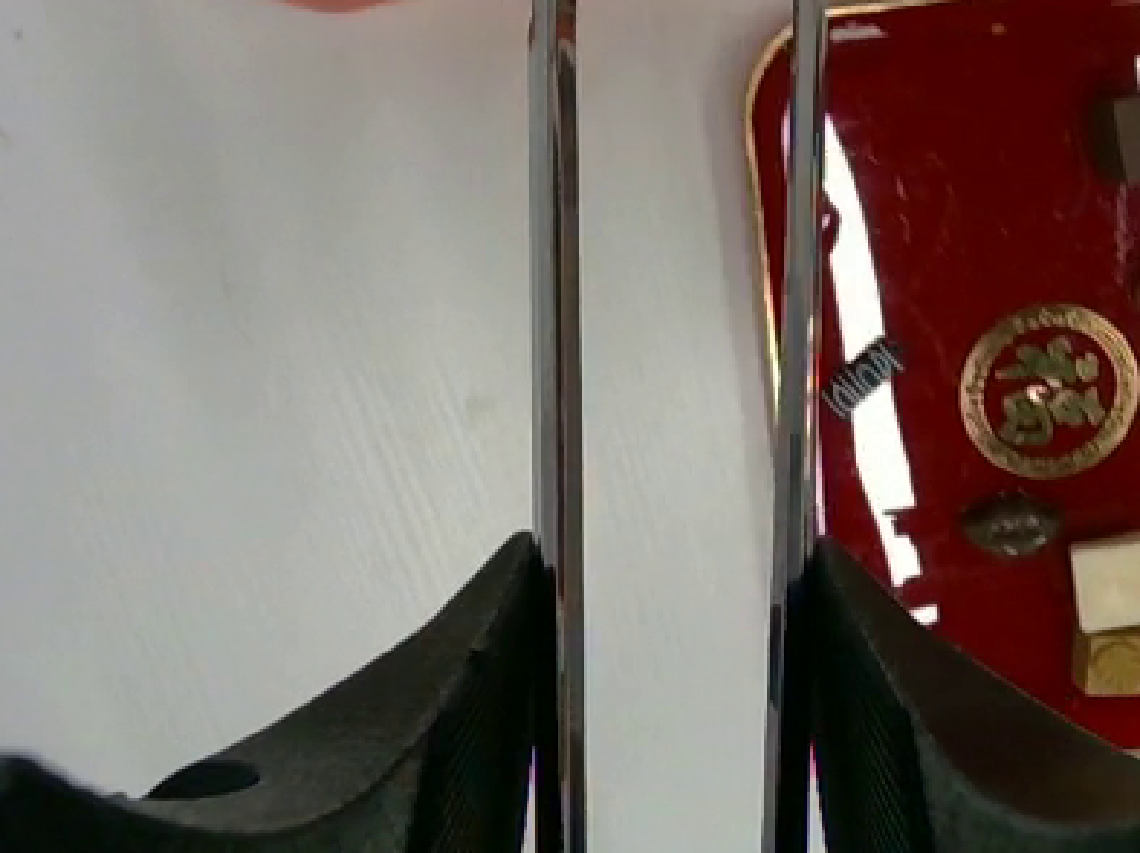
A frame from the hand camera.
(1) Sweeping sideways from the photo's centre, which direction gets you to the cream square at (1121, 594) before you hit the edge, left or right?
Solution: Right.
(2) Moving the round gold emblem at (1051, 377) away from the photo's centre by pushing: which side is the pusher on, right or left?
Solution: Left.
